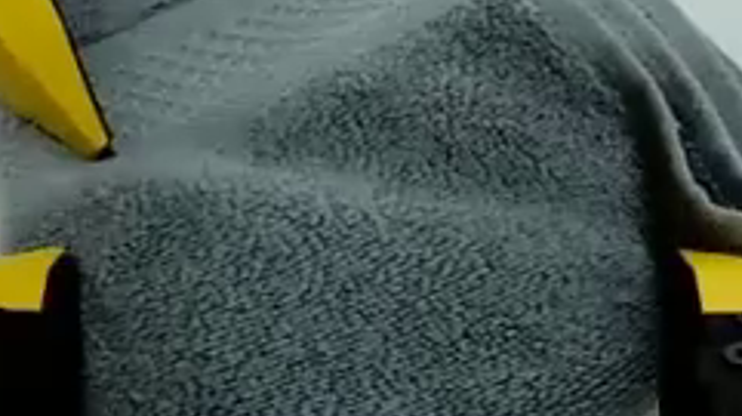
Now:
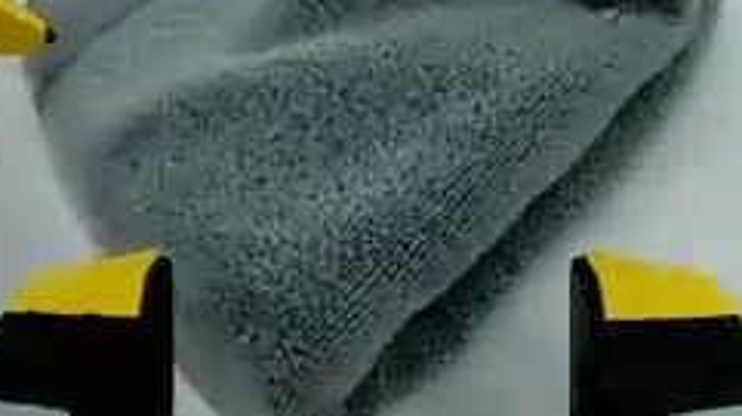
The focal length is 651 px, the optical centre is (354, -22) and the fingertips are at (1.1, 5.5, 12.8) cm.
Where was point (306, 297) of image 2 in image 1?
out of view
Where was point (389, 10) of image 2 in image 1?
[444, 175]
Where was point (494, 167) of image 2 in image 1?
out of view
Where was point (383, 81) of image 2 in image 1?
[402, 298]
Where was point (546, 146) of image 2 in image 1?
out of view
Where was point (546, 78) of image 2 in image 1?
[600, 371]
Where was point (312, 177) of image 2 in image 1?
[268, 384]
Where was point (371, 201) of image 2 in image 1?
out of view
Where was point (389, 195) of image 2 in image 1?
out of view
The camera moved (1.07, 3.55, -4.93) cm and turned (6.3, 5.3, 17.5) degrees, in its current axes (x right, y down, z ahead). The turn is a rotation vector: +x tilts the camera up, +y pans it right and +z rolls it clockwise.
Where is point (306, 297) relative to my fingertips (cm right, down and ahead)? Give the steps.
Match in image 1: out of view, so can't triangulate
Depth by eye ≈ 12.1 cm
Right of the camera ≈ -1.0 cm
Down from the camera ≈ 6.5 cm
From the fingertips = (right, down, depth) − fingertips = (-1.0, 6.5, 12.1) − (1.1, 5.5, 12.8) = (-2.1, 1.0, -0.7) cm
Between the fingers? maybe
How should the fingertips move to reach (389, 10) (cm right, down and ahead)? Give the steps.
Match in image 1: (444, 175)
Lens distortion: small
With the camera's turn undone = (444, 175) rotated by (-6.3, -5.3, -17.5) degrees = (454, 223)
Parallax in y = 223 − 10 = 213 px
Pixels from centre = 223 − (-22) = 245 px
Depth = (focal length × move down − pixels from centre × move ahead) / parallax = (651 × 3.55 − 245 × (-4.93)) / 213 = (2311.05 − (-1207.85)) / 213 = 3518.9 / 213 = 16.5 cm
Right of the camera = (x − centre x) × depth / focal length = (389 − 354) × 16.5 / 651 = 0.9 cm
Down from the camera = (y − centre y) × depth / focal length = (10 − (-22)) × 16.5 / 651 = 0.8 cm
From the fingertips = (right, down, depth) − fingertips = (0.9, 0.8, 16.5) − (1.1, 5.5, 12.8) = (-0.2, -4.7, 3.7) cm
Between the fingers? no
